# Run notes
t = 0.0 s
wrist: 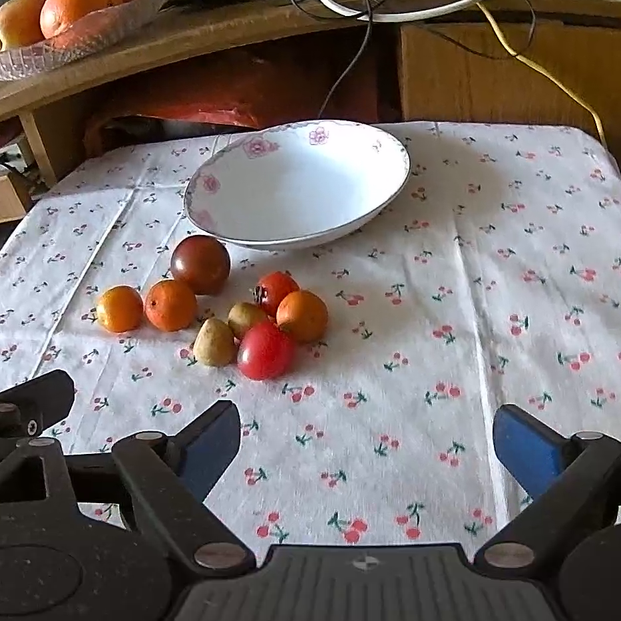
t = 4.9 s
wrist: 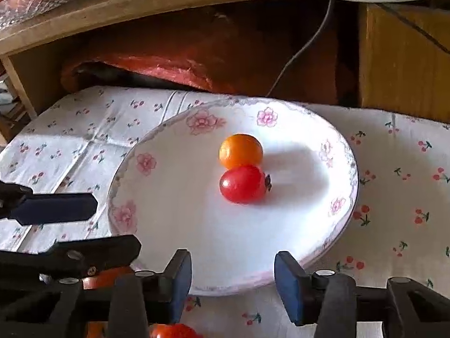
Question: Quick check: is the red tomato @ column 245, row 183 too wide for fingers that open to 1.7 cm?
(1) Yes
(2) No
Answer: 1

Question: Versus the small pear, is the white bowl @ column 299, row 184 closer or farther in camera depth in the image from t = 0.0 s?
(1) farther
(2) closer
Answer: 1

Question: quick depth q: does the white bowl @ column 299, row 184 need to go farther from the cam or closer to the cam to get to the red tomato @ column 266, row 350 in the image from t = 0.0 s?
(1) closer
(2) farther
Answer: 1

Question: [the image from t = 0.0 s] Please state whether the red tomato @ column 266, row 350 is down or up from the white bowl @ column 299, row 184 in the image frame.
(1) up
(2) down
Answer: 2

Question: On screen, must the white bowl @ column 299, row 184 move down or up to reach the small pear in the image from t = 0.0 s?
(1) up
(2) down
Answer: 2

